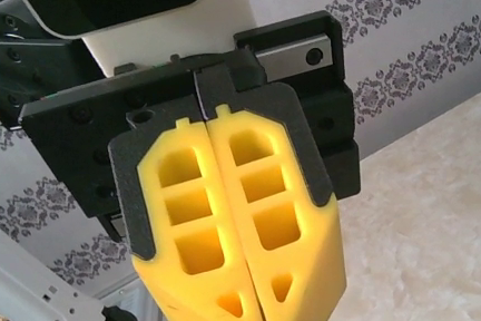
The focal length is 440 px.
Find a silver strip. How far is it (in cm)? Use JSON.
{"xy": [284, 61], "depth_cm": 14.5}
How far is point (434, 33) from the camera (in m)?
0.719
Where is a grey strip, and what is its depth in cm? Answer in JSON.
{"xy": [393, 84], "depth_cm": 74.8}
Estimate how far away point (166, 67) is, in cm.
13.1
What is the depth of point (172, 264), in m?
0.100
